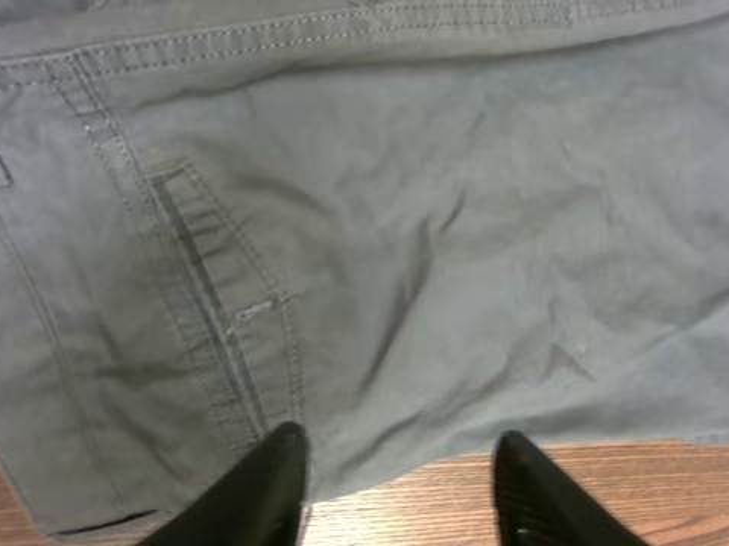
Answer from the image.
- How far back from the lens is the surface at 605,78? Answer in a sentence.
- I'd say 25.1 cm.
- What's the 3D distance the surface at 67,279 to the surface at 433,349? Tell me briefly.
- Looks like 17.3 cm.
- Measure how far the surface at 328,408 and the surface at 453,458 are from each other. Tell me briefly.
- Best guess: 7.9 cm.
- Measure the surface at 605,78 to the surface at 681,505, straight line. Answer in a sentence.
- The distance is about 27.1 cm.
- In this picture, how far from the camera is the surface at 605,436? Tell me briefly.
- Estimated at 28.2 cm.
